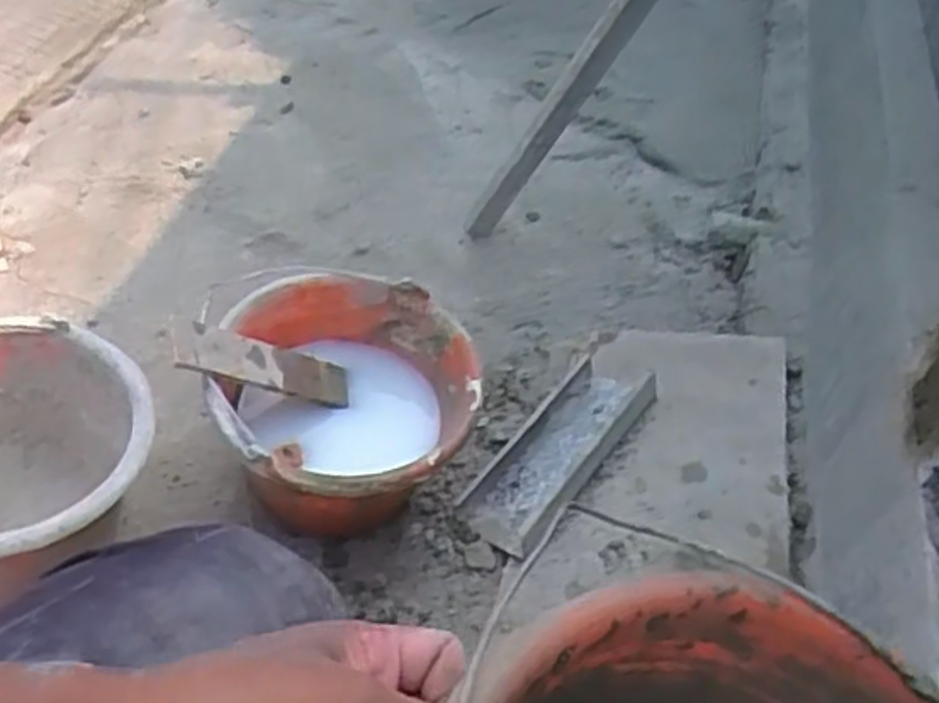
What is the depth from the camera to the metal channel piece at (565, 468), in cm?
95.0
